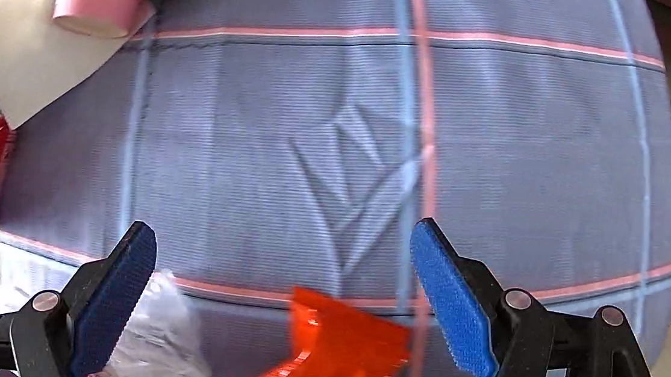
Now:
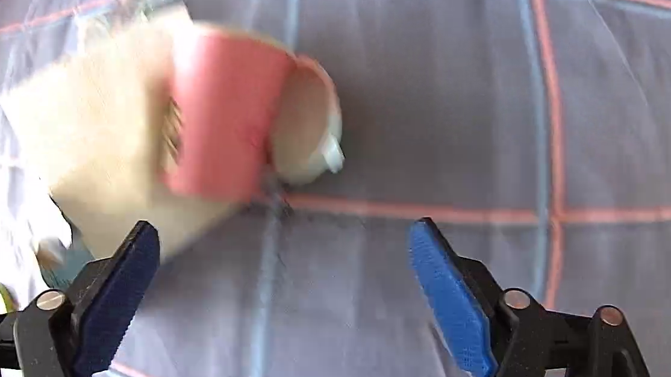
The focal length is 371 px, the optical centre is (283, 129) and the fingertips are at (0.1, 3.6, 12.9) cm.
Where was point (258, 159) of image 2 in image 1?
out of view
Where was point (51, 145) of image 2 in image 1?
out of view
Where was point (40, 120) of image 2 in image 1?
out of view
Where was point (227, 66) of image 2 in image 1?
out of view
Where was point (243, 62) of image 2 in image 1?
out of view
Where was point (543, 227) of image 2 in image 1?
[405, 43]
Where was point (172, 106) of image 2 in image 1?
out of view
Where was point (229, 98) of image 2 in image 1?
out of view
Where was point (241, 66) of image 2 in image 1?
out of view
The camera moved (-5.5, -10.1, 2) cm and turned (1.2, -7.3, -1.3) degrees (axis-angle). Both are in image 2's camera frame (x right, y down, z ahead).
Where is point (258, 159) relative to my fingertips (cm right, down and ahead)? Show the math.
Match in image 1: out of view, so can't triangulate
Depth by eye ≈ 19.3 cm
Right of the camera = (x − centre x) × depth / focal length = (258 − 283) × 19.3 / 371 = -1.3 cm
Down from the camera = (y − centre y) × depth / focal length = (159 − 129) × 19.3 / 371 = 1.6 cm
From the fingertips = (right, down, depth) − fingertips = (-1.3, 1.6, 19.3) − (0.1, 3.6, 12.9) = (-1.4, -2.0, 6.4) cm
If I closed now, would that point be between the fingertips? no
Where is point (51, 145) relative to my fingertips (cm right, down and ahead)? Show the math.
Match in image 1: out of view, so can't triangulate
Depth by eye ≈ 19.7 cm
Right of the camera ≈ -14.4 cm
Down from the camera ≈ 1.0 cm
From the fingertips = (right, down, depth) − fingertips = (-14.4, 1.0, 19.7) − (0.1, 3.6, 12.9) = (-14.5, -2.6, 6.8) cm
If I closed now, would that point be between the fingertips? no
